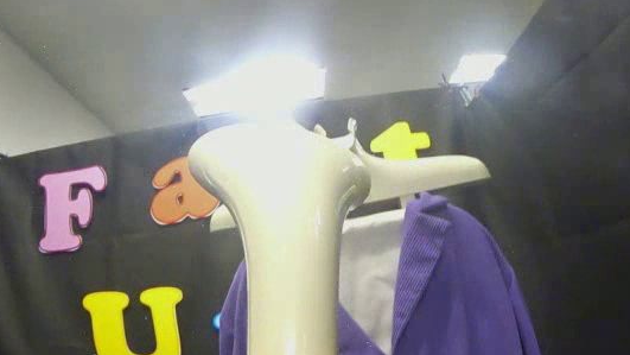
Of the purple jacket located at (466,331) and the spot located at (288,308), which sits deeper in the scene?
purple jacket

Judging from the image, how far is the purple jacket located at (466,331) from the spot located at (288,308)? (Unit: inches) Just the number.
14.3

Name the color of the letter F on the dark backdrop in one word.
Pink

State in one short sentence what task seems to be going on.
A glossy off-white tool, possibly a garment steamer, seems to be used on a hanging purple jacket.

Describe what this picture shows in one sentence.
A glossy off-white object is held up in front of a purple jacket on a pale hanger, with colorful letters on a black backdrop and bright ceiling lights behind.

Point (309,107) closer than point (335,32)? Return a boolean.
true

